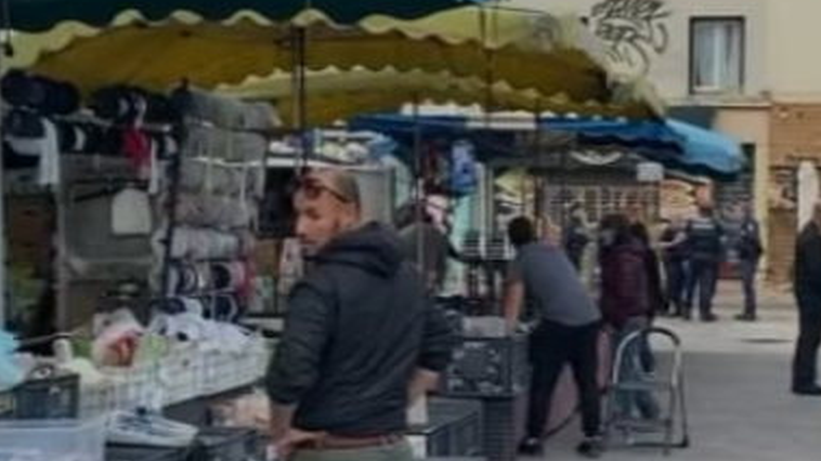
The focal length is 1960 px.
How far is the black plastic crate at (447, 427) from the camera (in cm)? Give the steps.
Endpoints: (411, 427), (484, 427)
Real size: about 33.0 cm
Size in the image = 484 - 411 = 73 px
Distance from the camera = focal length * real size / size in the image = 1960 * 33.0 / 73 = 886.0 cm
